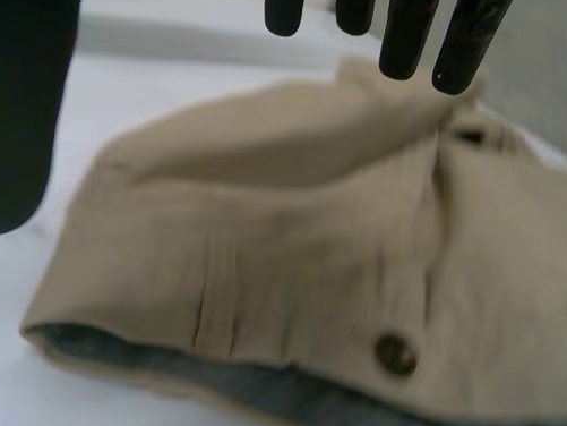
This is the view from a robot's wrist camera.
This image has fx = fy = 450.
**Question:** I'd like to know the distance between the surface at [559, 32] and the surface at [555, 148].
**Answer:** approximately 16.0 cm

**Question:** What's the camera's distance to the surface at [250, 49]?
**Answer:** approximately 52.9 cm

**Question:** i need the depth for the surface at [541, 76]
**Answer:** approximately 63.3 cm

**Question:** For this photo, is the surface at [122, 34] or the surface at [555, 148] closer to the camera?
**Answer:** the surface at [122, 34]

**Question:** Which of these two is further from the camera: the surface at [149, 44], the surface at [247, 56]?
**Answer:** the surface at [247, 56]

**Question:** Not the pixel distance, the real one: how far is the surface at [122, 34] from the surface at [250, 49]?
**Answer:** approximately 16.1 cm

**Question:** What distance separates the surface at [559, 32] from the camera?
**Answer:** approximately 60.8 cm

